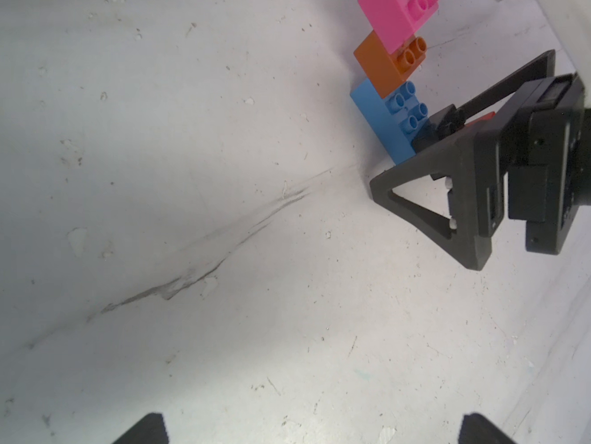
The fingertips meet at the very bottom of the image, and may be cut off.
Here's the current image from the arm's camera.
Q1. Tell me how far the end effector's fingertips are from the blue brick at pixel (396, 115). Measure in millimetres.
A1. approximately 181 millimetres

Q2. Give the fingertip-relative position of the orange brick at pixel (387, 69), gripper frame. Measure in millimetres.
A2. 42 millimetres right, 103 millimetres up, 149 millimetres forward

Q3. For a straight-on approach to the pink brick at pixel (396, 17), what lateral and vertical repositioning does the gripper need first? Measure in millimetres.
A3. 40 millimetres right, 123 millimetres up

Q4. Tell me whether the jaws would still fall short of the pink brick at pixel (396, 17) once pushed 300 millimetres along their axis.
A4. no

